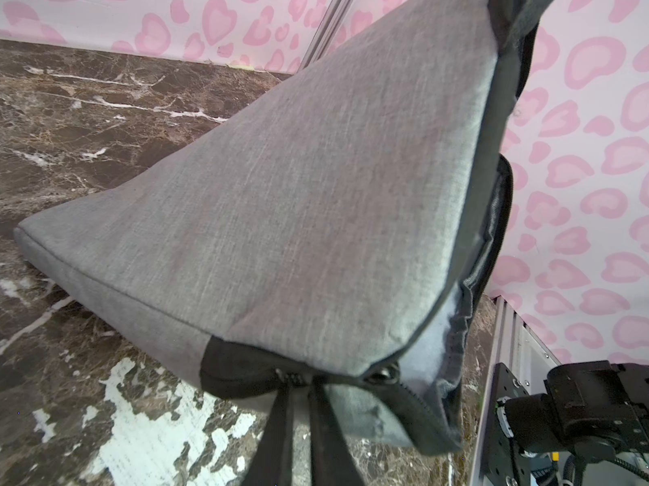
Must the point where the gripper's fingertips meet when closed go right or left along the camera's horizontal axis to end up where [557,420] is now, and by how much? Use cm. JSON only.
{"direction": "right", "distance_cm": 28.7}

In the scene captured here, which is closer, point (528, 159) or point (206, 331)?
point (206, 331)

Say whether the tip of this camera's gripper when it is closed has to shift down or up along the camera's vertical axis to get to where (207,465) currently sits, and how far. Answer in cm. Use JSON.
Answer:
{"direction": "down", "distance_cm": 11.0}

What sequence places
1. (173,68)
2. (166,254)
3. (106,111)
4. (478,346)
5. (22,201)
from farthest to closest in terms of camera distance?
(478,346), (173,68), (106,111), (22,201), (166,254)

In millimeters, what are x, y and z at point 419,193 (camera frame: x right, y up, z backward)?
(28, 14, -86)

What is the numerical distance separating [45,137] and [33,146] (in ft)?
0.051

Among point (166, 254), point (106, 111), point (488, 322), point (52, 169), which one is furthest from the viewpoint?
point (488, 322)

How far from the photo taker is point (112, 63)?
1.158 ft

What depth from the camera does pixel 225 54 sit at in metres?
0.546

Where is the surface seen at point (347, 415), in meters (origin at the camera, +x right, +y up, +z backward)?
(0.006, -0.049, -0.083)

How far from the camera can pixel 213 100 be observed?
44.0 cm

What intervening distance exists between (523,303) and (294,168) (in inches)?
29.23

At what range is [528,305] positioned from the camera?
0.669m

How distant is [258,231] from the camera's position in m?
0.118

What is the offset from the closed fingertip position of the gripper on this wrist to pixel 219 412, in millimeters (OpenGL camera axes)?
(-81, -84, -129)

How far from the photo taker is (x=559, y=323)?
0.649 meters

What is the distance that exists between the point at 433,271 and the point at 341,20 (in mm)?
782

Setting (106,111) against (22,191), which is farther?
(106,111)

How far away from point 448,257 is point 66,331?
26.2cm

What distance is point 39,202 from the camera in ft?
0.724

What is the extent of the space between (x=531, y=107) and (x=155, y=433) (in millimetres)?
739

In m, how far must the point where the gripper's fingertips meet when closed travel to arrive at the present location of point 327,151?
0.090

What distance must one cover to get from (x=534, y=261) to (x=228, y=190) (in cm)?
71.1

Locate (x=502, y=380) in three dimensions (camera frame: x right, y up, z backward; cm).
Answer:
(29.3, -21.5, -48.3)

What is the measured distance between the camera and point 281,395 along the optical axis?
0.277ft

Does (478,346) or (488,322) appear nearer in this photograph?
(478,346)

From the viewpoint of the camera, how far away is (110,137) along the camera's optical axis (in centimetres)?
29.4
